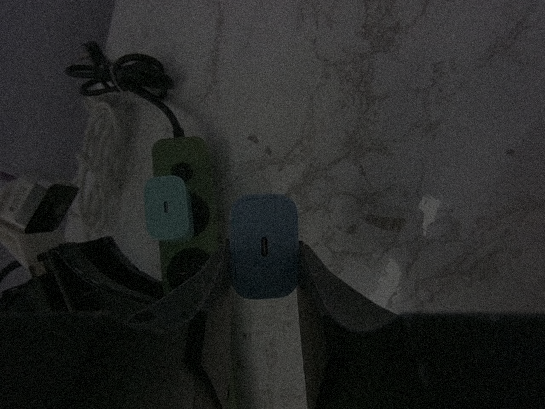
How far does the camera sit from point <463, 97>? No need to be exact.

Roughly 17 cm.

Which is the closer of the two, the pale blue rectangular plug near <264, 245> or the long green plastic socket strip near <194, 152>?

The pale blue rectangular plug.

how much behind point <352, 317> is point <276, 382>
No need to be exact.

Roughly 17 cm.

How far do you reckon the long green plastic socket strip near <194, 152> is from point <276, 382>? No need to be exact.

Roughly 19 cm.

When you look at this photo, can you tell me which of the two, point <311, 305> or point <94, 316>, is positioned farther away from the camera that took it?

Point <311, 305>.

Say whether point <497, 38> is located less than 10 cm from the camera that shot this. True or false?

False.

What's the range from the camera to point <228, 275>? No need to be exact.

Roughly 10 cm.

